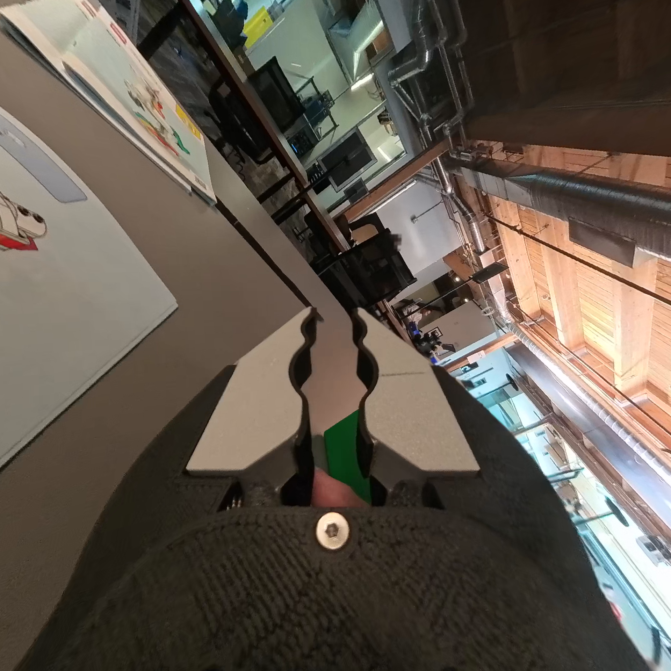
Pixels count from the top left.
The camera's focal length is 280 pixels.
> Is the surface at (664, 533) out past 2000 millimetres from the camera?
Yep
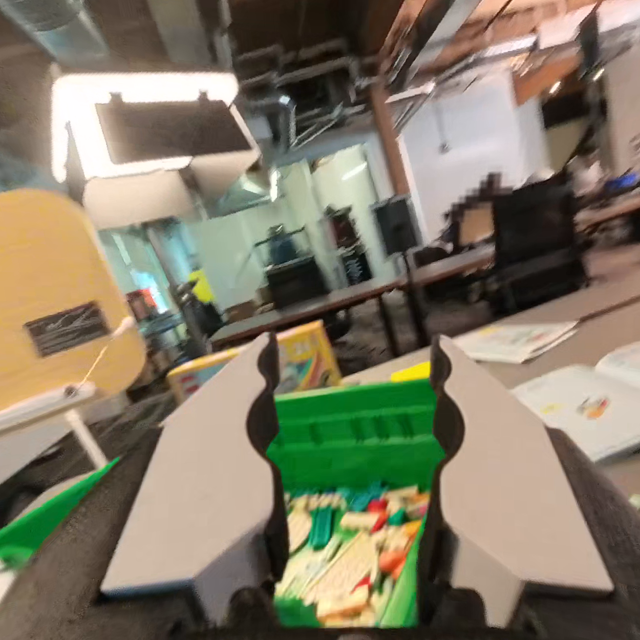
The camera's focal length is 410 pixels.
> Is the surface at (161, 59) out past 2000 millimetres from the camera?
Yep
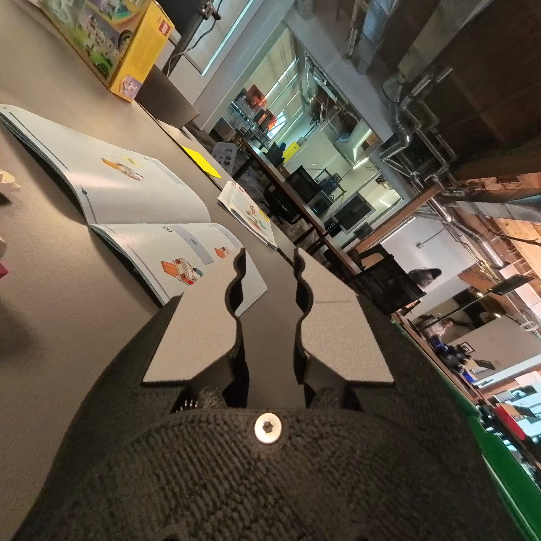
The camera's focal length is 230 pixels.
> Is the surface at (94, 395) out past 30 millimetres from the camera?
Yep
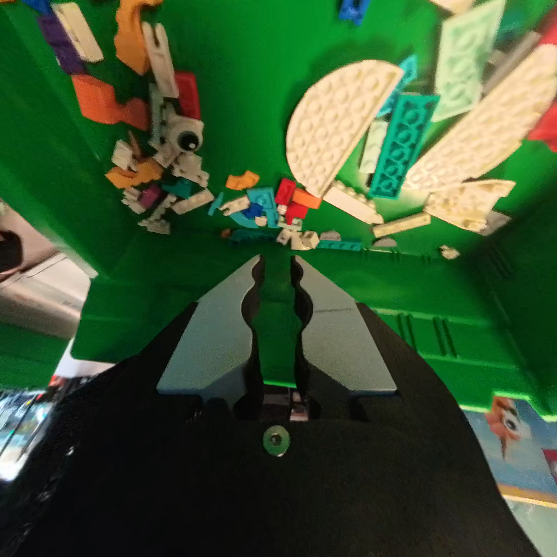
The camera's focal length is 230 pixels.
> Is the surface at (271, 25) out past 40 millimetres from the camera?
Yep
